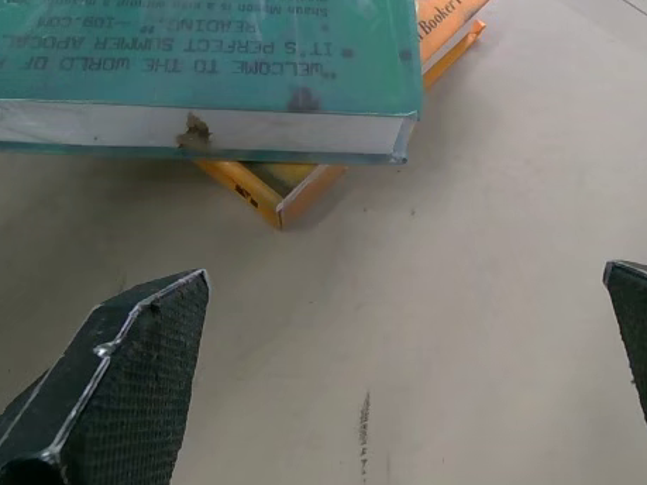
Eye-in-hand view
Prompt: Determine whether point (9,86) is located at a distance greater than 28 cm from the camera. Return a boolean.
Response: False

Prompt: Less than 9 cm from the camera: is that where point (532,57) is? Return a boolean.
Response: False

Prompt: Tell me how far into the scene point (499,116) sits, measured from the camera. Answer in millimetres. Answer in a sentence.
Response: From where the picture was taken, point (499,116) is about 213 mm away.

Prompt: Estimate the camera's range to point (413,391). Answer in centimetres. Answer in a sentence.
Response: Along the camera's viewing axis, point (413,391) is 16.5 cm out.

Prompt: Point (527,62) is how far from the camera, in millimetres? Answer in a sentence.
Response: Measured from the camera, point (527,62) is 230 mm away.

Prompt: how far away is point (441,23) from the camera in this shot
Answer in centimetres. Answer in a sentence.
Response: The z-distance from the camera to point (441,23) is 20.2 cm.

